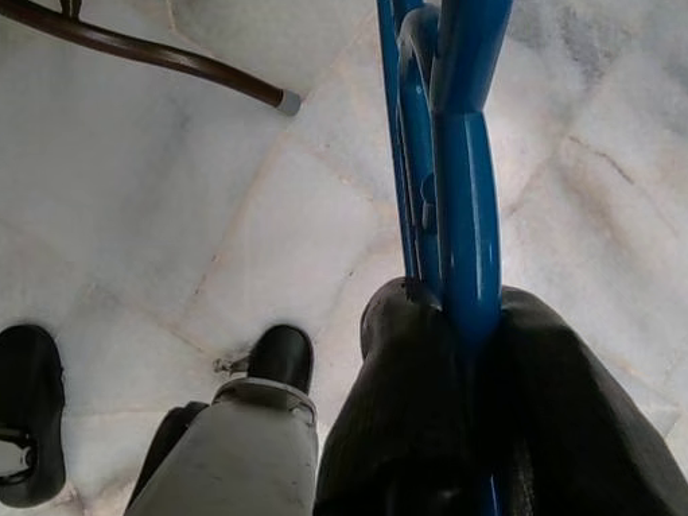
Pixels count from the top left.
Operator: How much extra distance from the camera does point (669, 77) have compared with point (544, 373) in centimetres? A rough figure will do. Say it as you would aloud.
Robot: Sixty centimetres.
Operator: quick q: the pale marble floor tiles seen at (146, 163) under 95 centimetres from the cam? Yes or no?
Robot: Yes.
Operator: how far between the pale marble floor tiles seen at (146, 163) and point (222, 231)
Use centimetres. A rough figure will do. Say it as you would aloud.
Robot: Eleven centimetres.
Operator: Are the camera and point (175, 121) separated by more than 130 centimetres? Yes or no?
Robot: No.
Operator: the camera and point (292, 314) more than 100 centimetres apart? Yes or no?
Robot: No.
Operator: Estimate depth: point (653, 205). Use centimetres. A rough figure will do. Say it as you would aloud.
Robot: Sixty-six centimetres.
Operator: How far does point (525, 233) lie from the point of view of this shot in centimetres? A rough figure will do. Say it as you would aloud.
Robot: Sixty-five centimetres.
Operator: distance from point (525, 233) to point (175, 121) in centimetres? A rough figure will do. Say it as you would aloud.
Robot: Forty-three centimetres.
